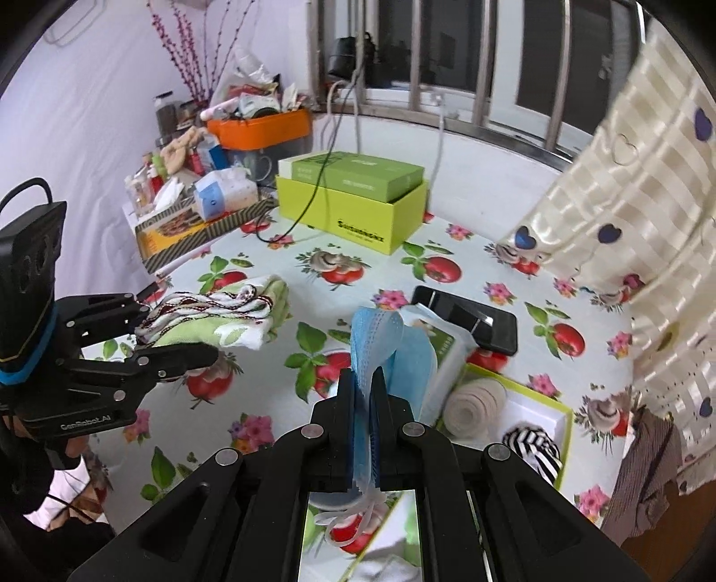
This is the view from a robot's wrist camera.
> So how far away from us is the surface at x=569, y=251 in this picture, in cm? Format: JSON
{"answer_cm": 37}
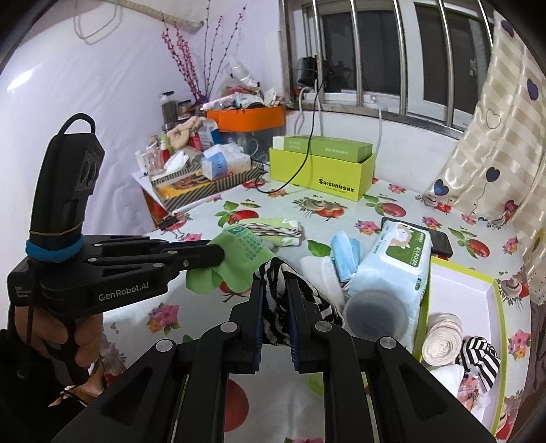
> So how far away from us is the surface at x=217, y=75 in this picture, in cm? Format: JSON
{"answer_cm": 69}
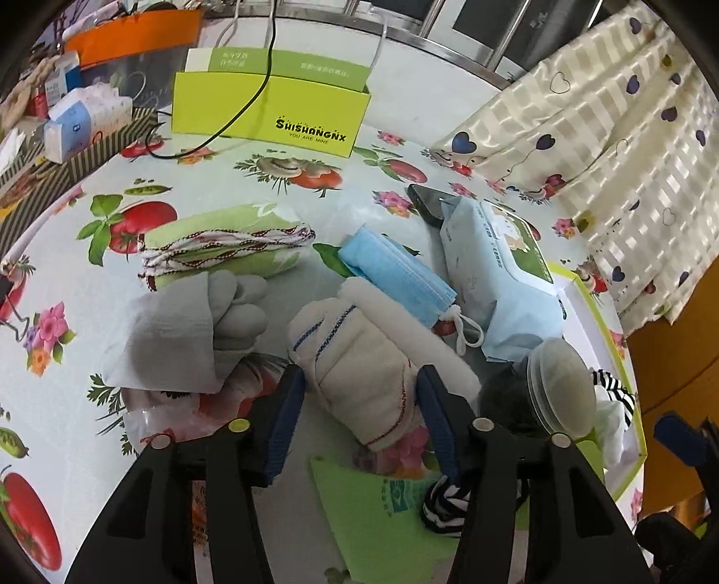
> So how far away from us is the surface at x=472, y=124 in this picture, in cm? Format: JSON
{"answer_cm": 41}
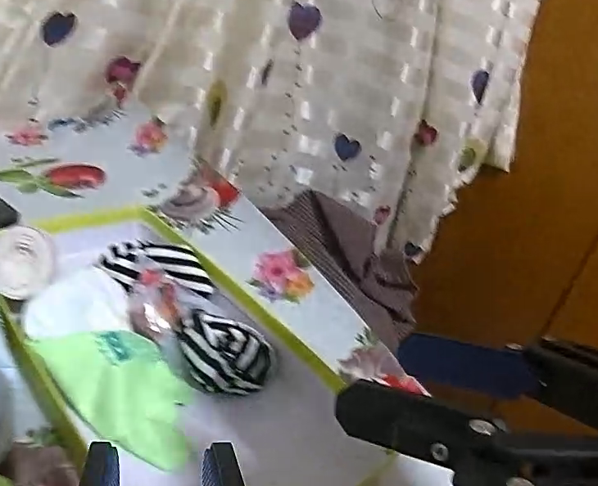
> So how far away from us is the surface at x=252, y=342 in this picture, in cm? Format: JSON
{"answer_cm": 31}
